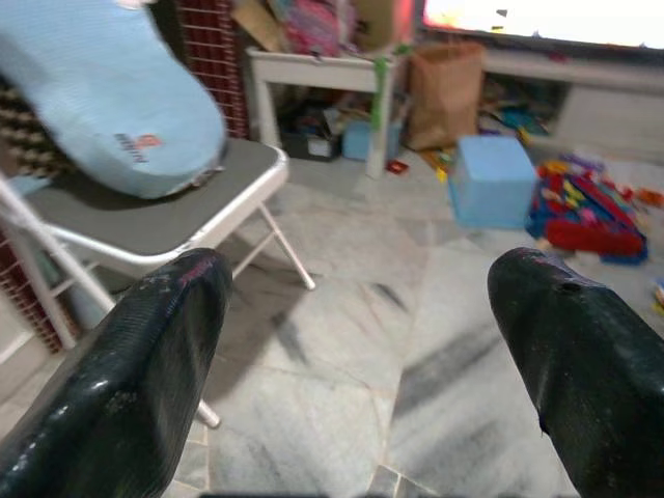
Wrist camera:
For my depth test, please say which of the surface at x=385, y=269 and the surface at x=229, y=403 is the farther object.
Answer: The surface at x=385, y=269.
From this vantage point, how far off is the surface at x=569, y=376 (cm)?
Answer: 7.1 cm.
Estimate how far from the lens the surface at x=106, y=105 is. [cm]
Answer: 68.1 cm.
Estimate depth: the surface at x=403, y=276. [cm]
Answer: 119.1 cm.
